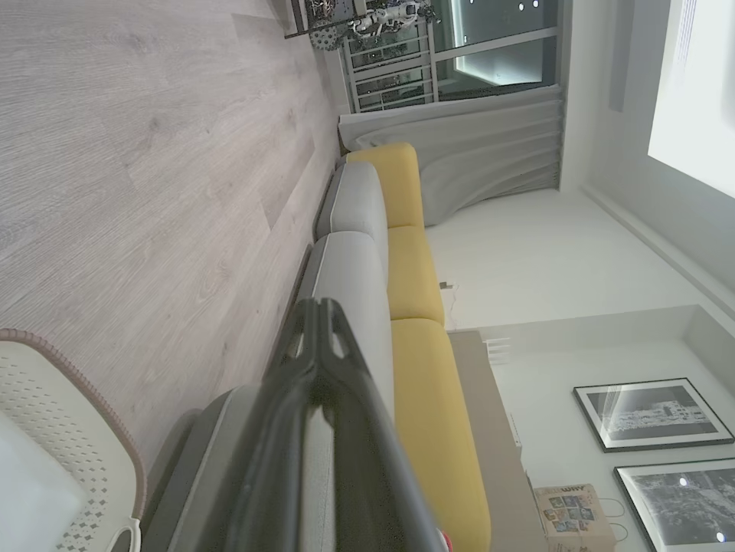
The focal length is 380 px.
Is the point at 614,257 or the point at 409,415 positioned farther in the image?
the point at 614,257

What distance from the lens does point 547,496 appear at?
179.0 cm

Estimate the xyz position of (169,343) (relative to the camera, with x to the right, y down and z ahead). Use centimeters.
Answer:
(-41.2, 14.2, 74.5)

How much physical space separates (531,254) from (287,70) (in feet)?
7.701

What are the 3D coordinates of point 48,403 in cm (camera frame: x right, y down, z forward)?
(-34.9, 14.2, 37.3)

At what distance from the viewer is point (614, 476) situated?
1965mm

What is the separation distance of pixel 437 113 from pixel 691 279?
7.739 feet

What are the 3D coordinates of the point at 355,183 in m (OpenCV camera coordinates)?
(-0.082, -0.609, 2.456)

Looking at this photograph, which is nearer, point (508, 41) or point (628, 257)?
point (628, 257)

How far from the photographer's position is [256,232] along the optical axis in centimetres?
127.6

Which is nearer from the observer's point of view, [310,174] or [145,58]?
[145,58]

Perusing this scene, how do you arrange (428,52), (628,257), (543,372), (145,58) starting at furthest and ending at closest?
(428,52) > (628,257) > (543,372) > (145,58)

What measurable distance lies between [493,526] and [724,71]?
3169 mm

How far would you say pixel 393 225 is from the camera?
3190 millimetres

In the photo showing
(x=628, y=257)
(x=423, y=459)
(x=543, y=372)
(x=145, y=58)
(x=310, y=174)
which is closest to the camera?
(x=145, y=58)

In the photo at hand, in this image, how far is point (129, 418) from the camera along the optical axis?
0.613 metres

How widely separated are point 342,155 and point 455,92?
137.7cm

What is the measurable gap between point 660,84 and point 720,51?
39.6 cm

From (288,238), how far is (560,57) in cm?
349.7

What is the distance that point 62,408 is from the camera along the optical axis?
38.0 centimetres

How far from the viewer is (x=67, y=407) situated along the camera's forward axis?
38.1 centimetres

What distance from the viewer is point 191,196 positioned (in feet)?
2.924

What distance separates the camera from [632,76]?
10.702 feet
